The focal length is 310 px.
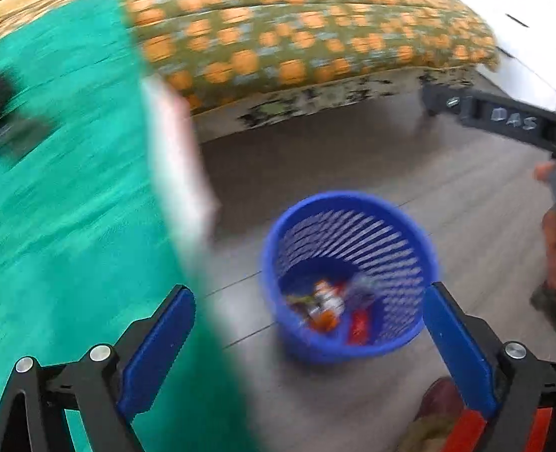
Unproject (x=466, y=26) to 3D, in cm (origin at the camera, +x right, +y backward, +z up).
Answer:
(57.4, -66.8, 62.1)

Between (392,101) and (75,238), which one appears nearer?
(75,238)

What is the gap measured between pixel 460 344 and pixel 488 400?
0.91 inches

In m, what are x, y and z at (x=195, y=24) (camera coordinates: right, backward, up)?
(-0.149, -0.423, 0.334)

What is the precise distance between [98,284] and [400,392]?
0.609 metres

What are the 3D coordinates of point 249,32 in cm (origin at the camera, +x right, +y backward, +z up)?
(-5.8, -45.5, 33.2)

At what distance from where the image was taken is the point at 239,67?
18.07 inches

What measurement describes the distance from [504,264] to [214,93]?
86.9 centimetres

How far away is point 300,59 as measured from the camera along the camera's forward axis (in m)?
0.491

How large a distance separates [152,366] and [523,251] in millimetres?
1041

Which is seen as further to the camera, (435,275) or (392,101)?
(392,101)

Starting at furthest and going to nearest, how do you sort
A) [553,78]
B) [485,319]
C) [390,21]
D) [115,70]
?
[553,78]
[485,319]
[390,21]
[115,70]

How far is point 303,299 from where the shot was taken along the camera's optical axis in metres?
0.596

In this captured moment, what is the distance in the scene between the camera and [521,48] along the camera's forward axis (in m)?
1.012

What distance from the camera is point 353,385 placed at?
0.541 m

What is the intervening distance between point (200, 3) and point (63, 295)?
0.522 m

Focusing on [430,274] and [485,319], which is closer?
[430,274]

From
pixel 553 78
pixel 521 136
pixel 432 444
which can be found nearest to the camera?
pixel 521 136

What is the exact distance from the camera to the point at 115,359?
0.237 feet

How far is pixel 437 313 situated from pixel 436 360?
619 millimetres

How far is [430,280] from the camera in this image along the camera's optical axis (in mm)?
402

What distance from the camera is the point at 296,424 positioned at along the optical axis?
49.6cm

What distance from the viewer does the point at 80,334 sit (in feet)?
0.395
